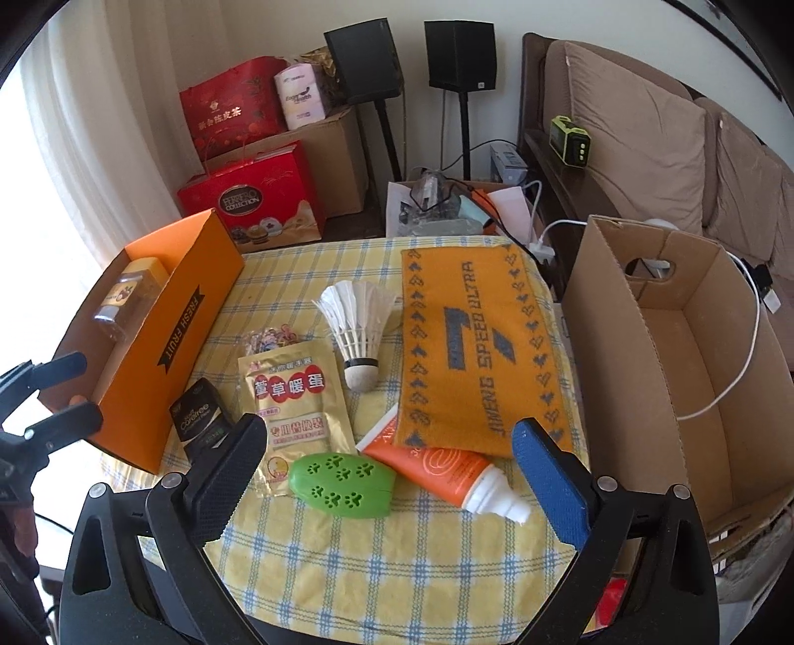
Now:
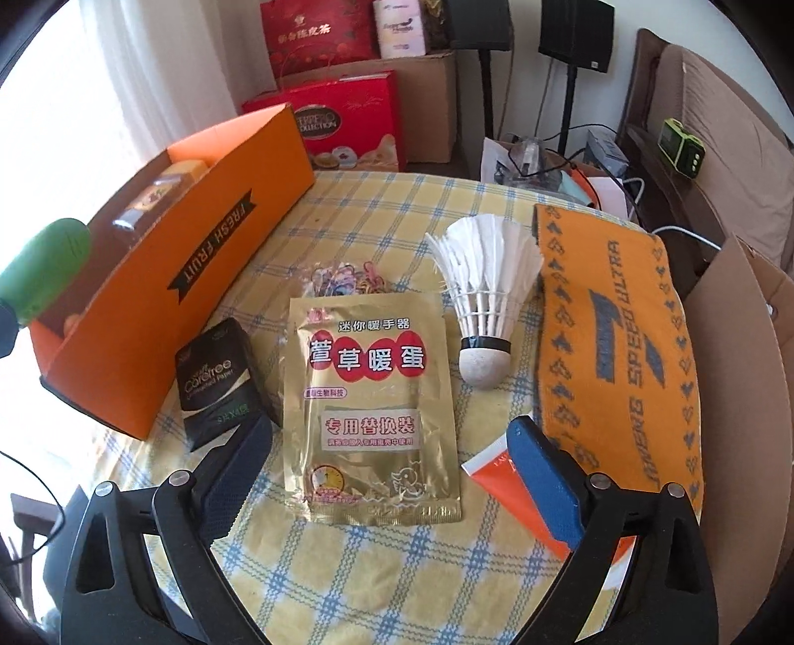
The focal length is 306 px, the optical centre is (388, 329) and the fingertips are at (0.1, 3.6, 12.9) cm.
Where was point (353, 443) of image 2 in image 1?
[288, 440]
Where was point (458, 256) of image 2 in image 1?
[330, 311]
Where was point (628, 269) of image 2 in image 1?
[481, 281]
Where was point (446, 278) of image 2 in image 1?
[329, 326]
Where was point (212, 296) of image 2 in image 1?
[186, 366]
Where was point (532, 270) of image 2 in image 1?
[385, 308]
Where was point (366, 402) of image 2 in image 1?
[292, 413]
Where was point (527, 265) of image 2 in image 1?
[378, 306]
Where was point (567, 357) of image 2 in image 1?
[424, 360]
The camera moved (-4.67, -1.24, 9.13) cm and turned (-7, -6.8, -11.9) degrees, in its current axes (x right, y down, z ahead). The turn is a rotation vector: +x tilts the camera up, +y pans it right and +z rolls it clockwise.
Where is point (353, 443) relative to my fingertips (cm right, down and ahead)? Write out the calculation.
Match in image 1: (288, 440)
Lens distortion: small
Without the rotation = (288, 440) rotated by (7, 6.8, 11.9) degrees = (314, 379)
Parallax in y = 379 - 443 = -64 px
Pixels from centre = 379 - 329 = 50 px
Depth = (focal length × move down - pixels from centre × move ahead) / parallax = (306 × (-1.24) - 50 × 9.13) / (-64) = (-379.44 - 456.5) / (-64) = -835.94 / (-64) = 13.1 cm
Right of the camera ≈ -1.6 cm
Down from the camera ≈ 5.2 cm
From the fingertips = (right, down, depth) - fingertips = (-1.6, 5.2, 13.1) - (0.1, 3.6, 12.9) = (-1.7, 1.6, 0.2) cm
Would closing now pinch that exact spot? maybe
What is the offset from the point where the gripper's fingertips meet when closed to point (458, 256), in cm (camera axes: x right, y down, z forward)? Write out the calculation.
Match in image 1: (330, 311)
Lens distortion: small
Without the rotation = (330, 311) rotated by (7, 6.8, 11.9) degrees = (375, 266)
Parallax in x = 375 - 458 = -83 px
Pixels from centre = 375 - 388 = -13 px
Depth = (focal length × move right - pixels from centre × move ahead) / parallax = (306 × (-4.67) - (-13) × 9.13) / (-83) = (-1429.02 - (-118.69)) / (-83) = -1310.33 / (-83) = 15.8 cm
Right of the camera ≈ 3.8 cm
Down from the camera ≈ -3.9 cm
From the fingertips = (right, down, depth) - fingertips = (3.8, -3.9, 15.8) - (0.1, 3.6, 12.9) = (3.7, -7.5, 2.9) cm
Would closing now pinch that exact spot? no
